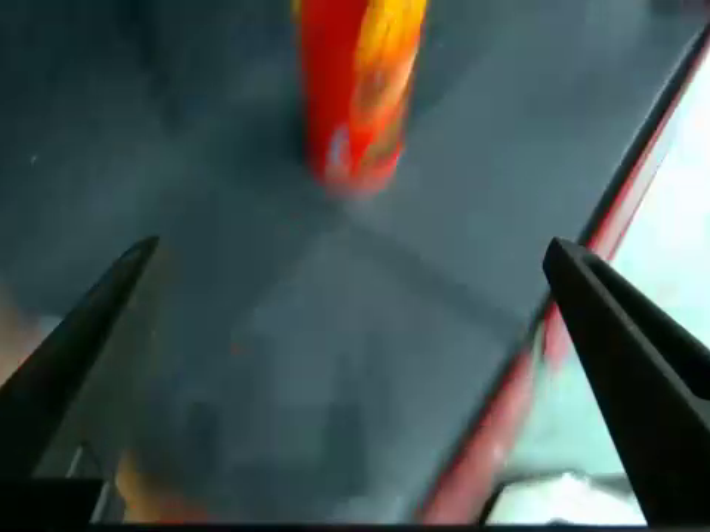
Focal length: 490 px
Need depth of the red chip can at (361, 89) from the camera. Round it. Tell me briefly.
Along the camera's viewing axis, the red chip can at (361, 89) is 28 centimetres out.
How far is it from the red chip can at (361, 89) over to the surface at (376, 220)? Round it. Tell me briefly.
The red chip can at (361, 89) and the surface at (376, 220) are 9 centimetres apart.
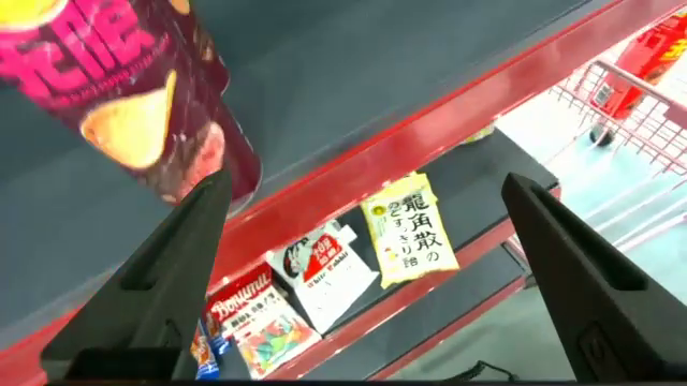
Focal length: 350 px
Need depth of the surface at (619, 103) from the camera. Round it. Tell me briefly.
Along the camera's viewing axis, the surface at (619, 103) is 55 centimetres out.
How far is it from the surface at (296, 204) over to the shelf at (354, 74)? Round it. Tell me briefly.
The surface at (296, 204) and the shelf at (354, 74) are 11 centimetres apart.
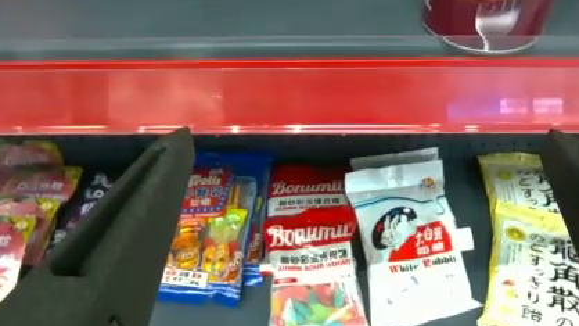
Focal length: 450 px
Need depth of the surface at (227, 2) from the camera. Round it. Tell me briefly.
Along the camera's viewing axis, the surface at (227, 2) is 28 centimetres out.
How far is it from the surface at (431, 194) over to the surface at (280, 168)? Round it. Tell me briefly.
The surface at (431, 194) and the surface at (280, 168) are 24 centimetres apart.
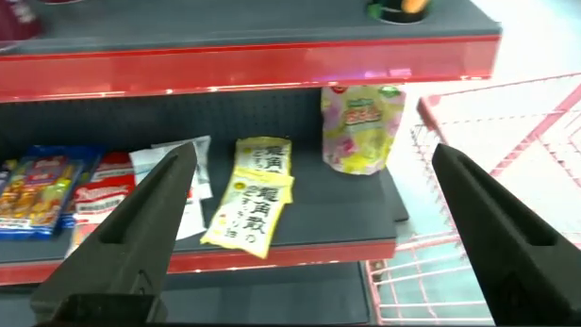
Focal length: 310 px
Need depth of the yellow packet at (253, 206) from the camera. Round it. Tell me briefly.
Along the camera's viewing axis, the yellow packet at (253, 206) is 63 centimetres out.
How far is it from the yellow packet at (253, 206) over to the pale green pouch at (361, 126)? Round it. Tell me briefly.
The yellow packet at (253, 206) and the pale green pouch at (361, 126) are 28 centimetres apart.
